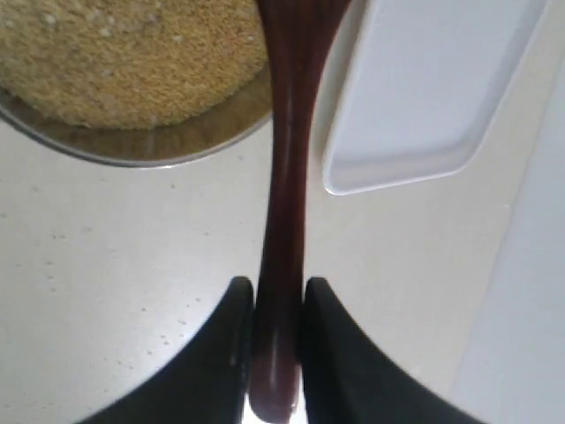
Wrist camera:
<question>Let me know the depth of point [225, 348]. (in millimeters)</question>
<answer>about 81 mm</answer>
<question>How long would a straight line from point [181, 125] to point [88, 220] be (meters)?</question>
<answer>about 0.092 m</answer>
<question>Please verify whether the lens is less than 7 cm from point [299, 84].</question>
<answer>nope</answer>
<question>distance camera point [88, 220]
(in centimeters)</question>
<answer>about 24.0 cm</answer>
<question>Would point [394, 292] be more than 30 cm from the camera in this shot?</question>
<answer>yep</answer>
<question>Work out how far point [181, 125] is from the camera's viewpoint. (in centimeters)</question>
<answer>about 18.9 cm</answer>
